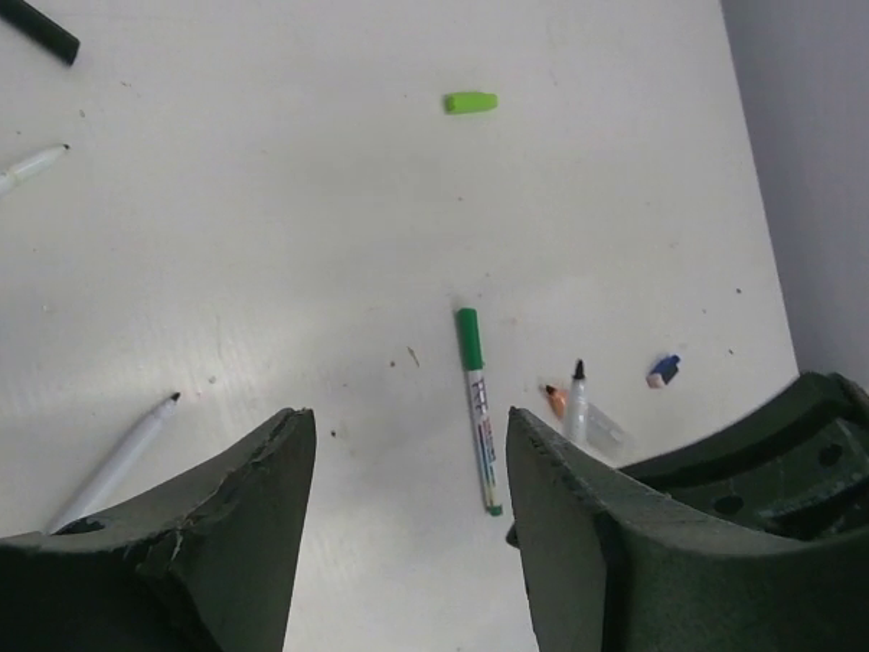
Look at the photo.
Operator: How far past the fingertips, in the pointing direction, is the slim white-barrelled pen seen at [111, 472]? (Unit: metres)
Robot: 0.042
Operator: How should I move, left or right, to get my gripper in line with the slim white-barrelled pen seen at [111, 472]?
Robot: left
